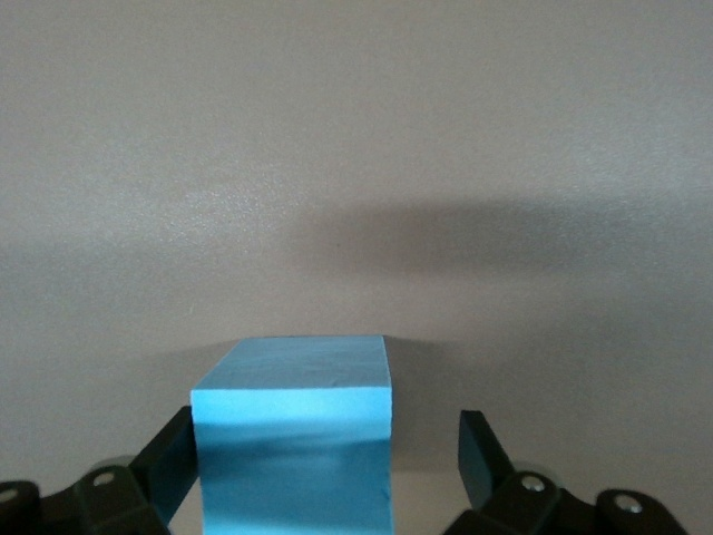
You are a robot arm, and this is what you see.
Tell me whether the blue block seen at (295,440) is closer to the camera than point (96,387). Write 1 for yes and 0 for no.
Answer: 1
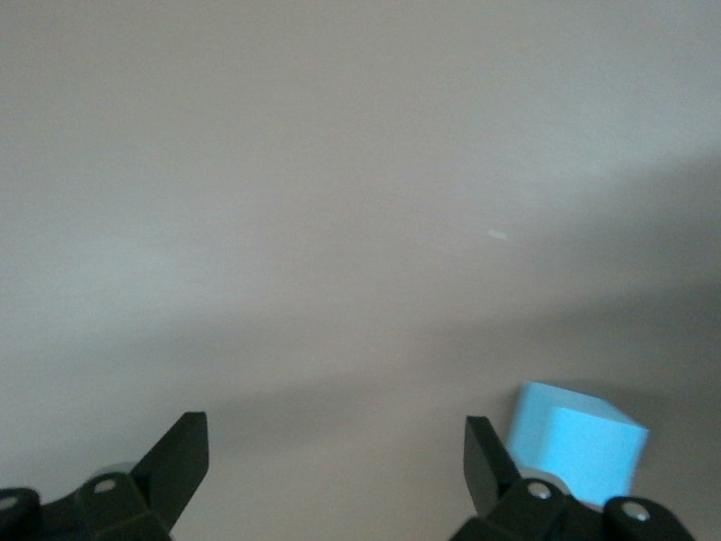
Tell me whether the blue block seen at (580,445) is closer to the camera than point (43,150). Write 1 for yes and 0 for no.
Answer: 1
